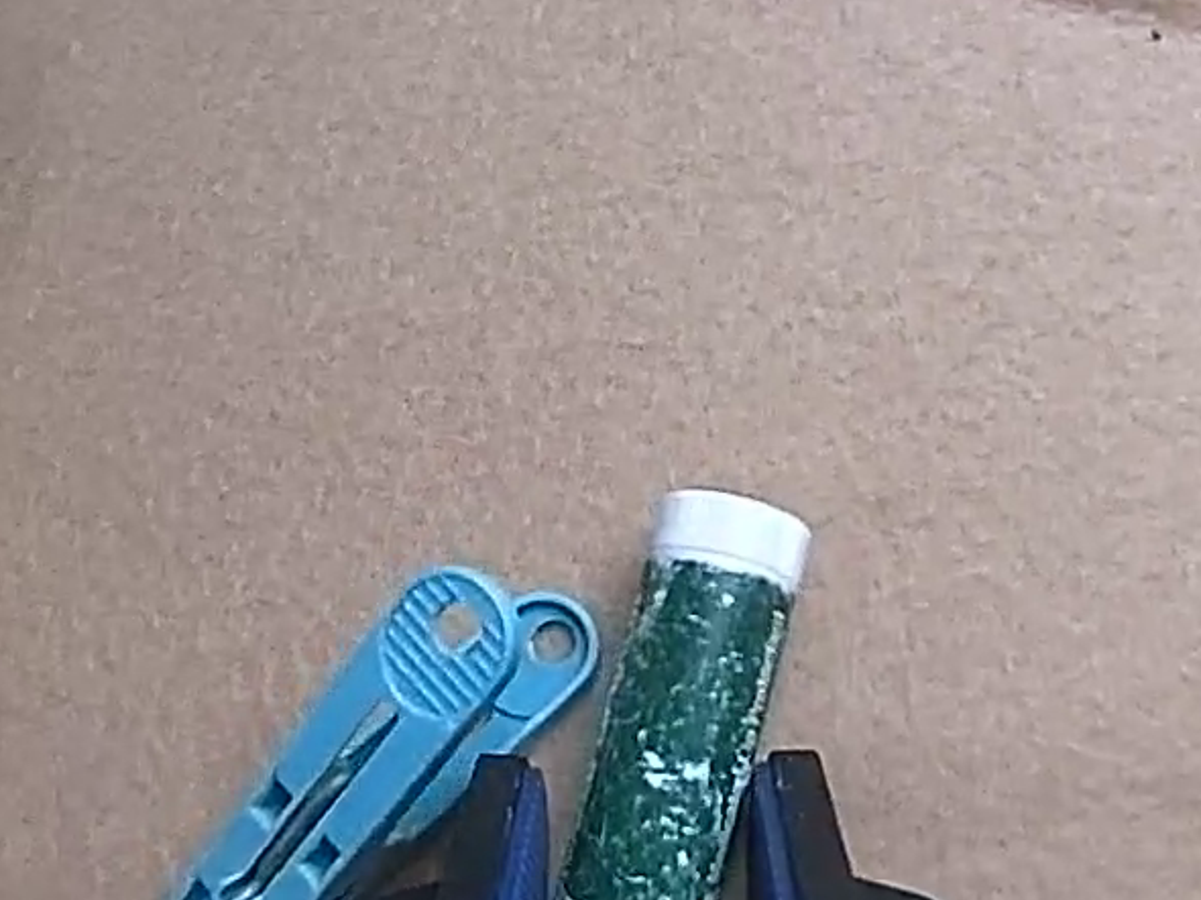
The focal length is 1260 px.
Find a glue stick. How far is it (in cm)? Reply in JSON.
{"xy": [689, 705], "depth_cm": 11.6}
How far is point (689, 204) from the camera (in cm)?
14.9
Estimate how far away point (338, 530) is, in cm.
14.1
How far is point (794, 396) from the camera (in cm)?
14.1
